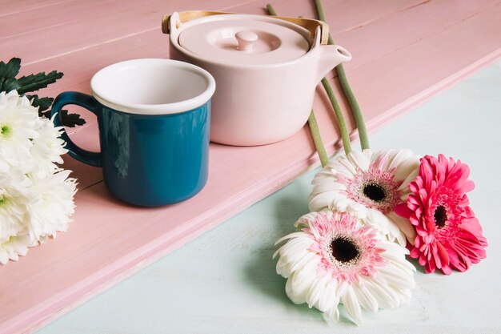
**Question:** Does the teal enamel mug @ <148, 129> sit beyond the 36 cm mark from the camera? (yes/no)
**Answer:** yes

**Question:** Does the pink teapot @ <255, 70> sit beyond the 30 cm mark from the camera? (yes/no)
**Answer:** yes

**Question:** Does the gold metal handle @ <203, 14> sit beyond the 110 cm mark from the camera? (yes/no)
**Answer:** no

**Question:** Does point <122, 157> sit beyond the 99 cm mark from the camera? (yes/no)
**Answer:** no

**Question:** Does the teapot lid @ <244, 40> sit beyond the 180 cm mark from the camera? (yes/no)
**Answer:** no

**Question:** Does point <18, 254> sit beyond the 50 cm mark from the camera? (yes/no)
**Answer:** yes

